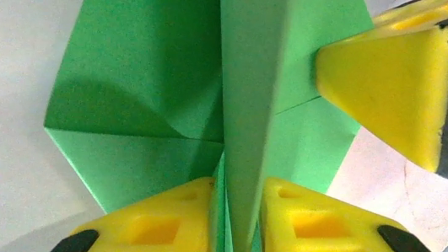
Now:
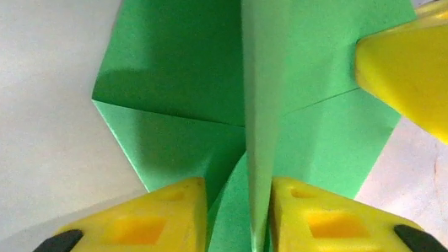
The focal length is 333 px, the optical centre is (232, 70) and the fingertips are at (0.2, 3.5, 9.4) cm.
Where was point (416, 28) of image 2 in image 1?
[371, 38]
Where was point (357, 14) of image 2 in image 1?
[317, 24]
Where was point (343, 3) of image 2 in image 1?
[303, 13]
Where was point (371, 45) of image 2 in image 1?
[330, 54]
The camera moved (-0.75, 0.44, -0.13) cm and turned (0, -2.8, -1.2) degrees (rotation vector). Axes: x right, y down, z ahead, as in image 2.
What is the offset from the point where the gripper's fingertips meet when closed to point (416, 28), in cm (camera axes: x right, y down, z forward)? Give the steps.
Same point in image 1: (371, 38)
Lens distortion: small
Corrected for the turn = (371, 38) rotated by (0, 2.8, 1.2) degrees = (391, 40)
Parallax in x = 391 - 416 = -25 px
Pixels from centre = 391 - 232 = 159 px
Depth = (focal length × move right - pixels from centre × move ahead) / parallax = (333 × (-0.75) - 159 × (-0.13)) / (-25) = (-249.75 - (-20.67)) / (-25) = -229.08 / (-25) = 9.2 cm
Right of the camera = (x - centre x) × depth / focal length = (416 - 232) × 9.2 / 333 = 5.1 cm
Down from the camera = (y - centre y) × depth / focal length = (28 - 70) × 9.2 / 333 = -1.2 cm
Offset = (right, down, depth) - fingertips = (5.1, -1.2, 9.2) - (0.2, 3.5, 9.4) = (4.9, -4.7, -0.2) cm
Between the fingers? no
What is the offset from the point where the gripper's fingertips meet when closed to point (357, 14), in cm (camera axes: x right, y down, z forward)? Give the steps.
Same point in image 1: (317, 24)
Lens distortion: small
Corrected for the turn = (317, 24) rotated by (0, 2.8, 1.2) degrees = (336, 25)
Parallax in x = 336 - 357 = -21 px
Pixels from centre = 336 - 232 = 104 px
Depth = (focal length × move right - pixels from centre × move ahead) / parallax = (333 × (-0.75) - 104 × (-0.13)) / (-21) = (-249.75 - (-13.52)) / (-21) = -236.23 / (-21) = 11.2 cm
Right of the camera = (x - centre x) × depth / focal length = (357 - 232) × 11.2 / 333 = 4.2 cm
Down from the camera = (y - centre y) × depth / focal length = (14 - 70) × 11.2 / 333 = -1.9 cm
Offset = (right, down, depth) - fingertips = (4.2, -1.9, 11.2) - (0.2, 3.5, 9.4) = (4.0, -5.4, 1.8) cm
Between the fingers? no
